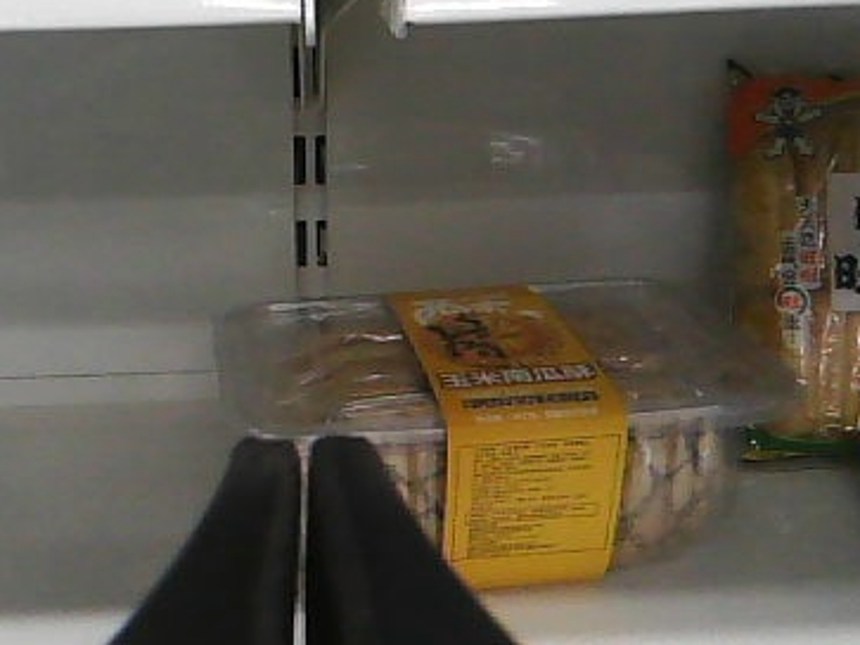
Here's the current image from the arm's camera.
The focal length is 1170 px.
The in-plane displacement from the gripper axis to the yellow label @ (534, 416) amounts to 9.2 cm to the right and 16.1 cm down.
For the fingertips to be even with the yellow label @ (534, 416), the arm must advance 29.8 cm.
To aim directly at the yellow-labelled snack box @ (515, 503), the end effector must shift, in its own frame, down.
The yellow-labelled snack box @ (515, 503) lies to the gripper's right.
